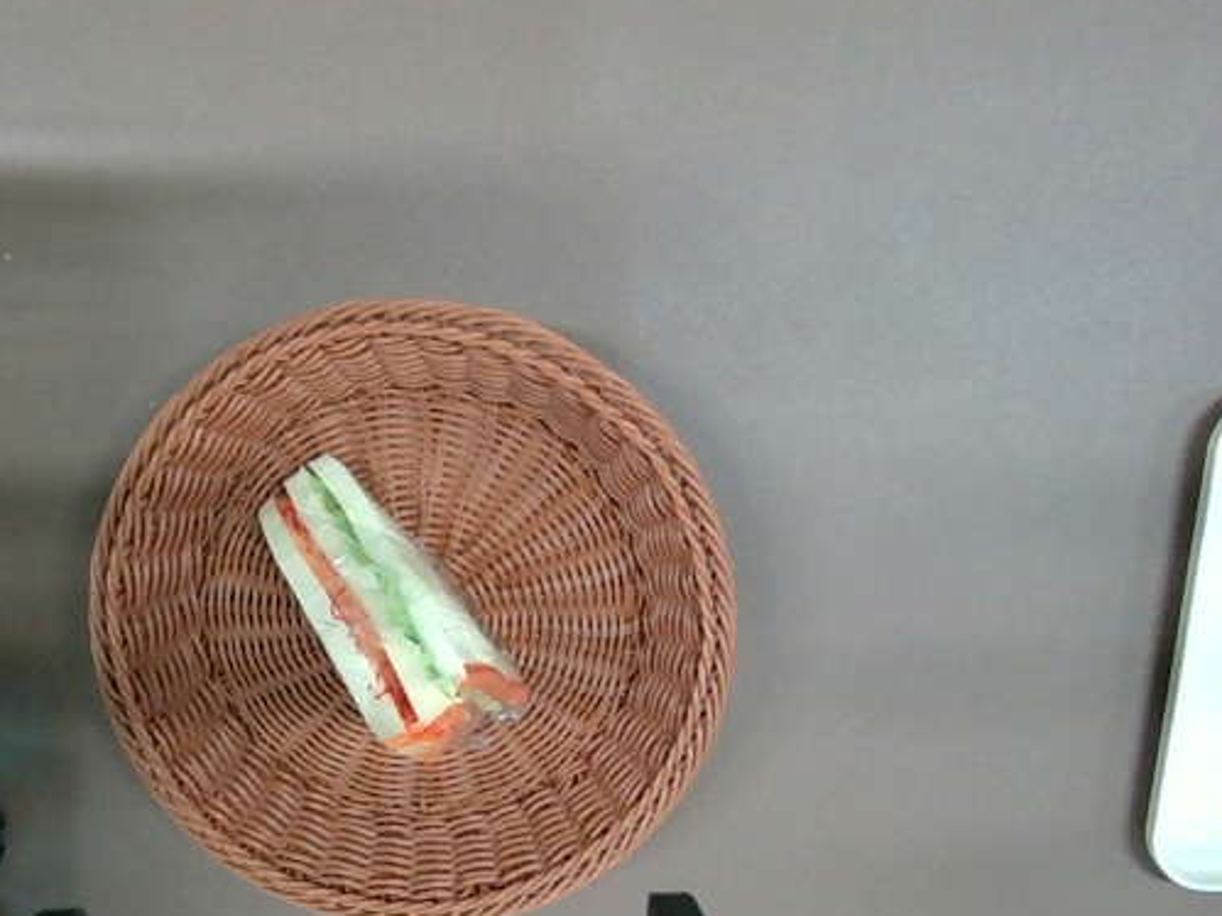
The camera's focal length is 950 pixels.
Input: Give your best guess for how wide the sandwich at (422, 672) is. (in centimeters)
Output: 5.8 centimeters.
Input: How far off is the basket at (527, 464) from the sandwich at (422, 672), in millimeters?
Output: 132 millimeters.
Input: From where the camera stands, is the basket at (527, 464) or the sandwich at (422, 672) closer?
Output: The sandwich.
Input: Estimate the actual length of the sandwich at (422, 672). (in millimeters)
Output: 143 millimeters.
